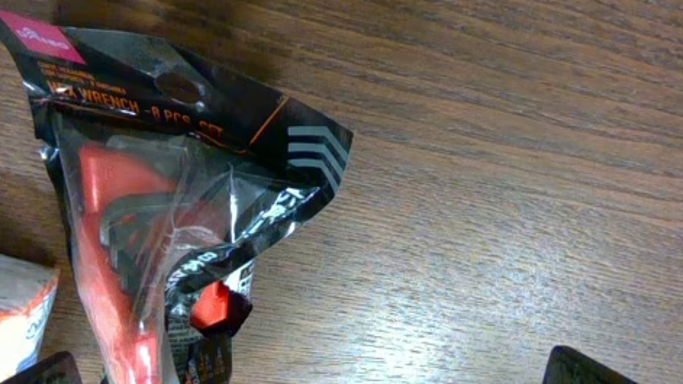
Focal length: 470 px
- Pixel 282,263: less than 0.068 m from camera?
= no
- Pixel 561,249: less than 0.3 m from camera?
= yes
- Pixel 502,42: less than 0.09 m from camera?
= no
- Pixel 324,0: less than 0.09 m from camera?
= no
